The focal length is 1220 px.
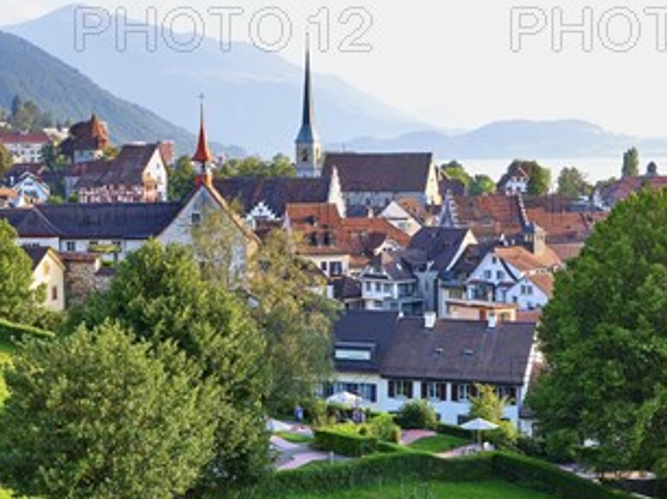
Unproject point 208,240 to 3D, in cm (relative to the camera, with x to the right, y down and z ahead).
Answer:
(-512, -35, 4959)

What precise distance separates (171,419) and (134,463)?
4.57 ft

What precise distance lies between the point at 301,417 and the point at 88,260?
93.1 ft

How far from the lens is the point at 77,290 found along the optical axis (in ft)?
223

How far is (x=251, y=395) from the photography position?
30396mm

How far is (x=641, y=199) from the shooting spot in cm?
3705

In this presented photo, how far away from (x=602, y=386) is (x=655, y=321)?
238cm

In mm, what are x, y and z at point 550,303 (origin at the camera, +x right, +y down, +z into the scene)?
(6675, 1693, 37712)

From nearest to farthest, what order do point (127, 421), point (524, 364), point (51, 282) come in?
point (127, 421) < point (524, 364) < point (51, 282)

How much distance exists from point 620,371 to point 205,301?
11.9 meters

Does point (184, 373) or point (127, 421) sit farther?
point (184, 373)

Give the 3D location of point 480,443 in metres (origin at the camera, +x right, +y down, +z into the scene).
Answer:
(5.31, 7.01, 43.82)

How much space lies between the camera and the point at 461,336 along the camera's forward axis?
188 feet

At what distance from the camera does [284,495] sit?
107 ft

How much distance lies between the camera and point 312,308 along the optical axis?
49.4 m

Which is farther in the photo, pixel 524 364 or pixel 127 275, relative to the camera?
pixel 524 364

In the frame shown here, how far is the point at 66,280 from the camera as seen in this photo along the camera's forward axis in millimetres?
68922

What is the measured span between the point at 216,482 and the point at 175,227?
51.3m

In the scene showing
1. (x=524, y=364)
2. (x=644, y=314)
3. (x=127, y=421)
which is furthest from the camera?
(x=524, y=364)

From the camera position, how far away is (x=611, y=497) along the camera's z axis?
35.0 m

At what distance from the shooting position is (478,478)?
37.8 metres

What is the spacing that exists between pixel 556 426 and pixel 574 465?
6936mm

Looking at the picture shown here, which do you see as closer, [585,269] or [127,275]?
[127,275]
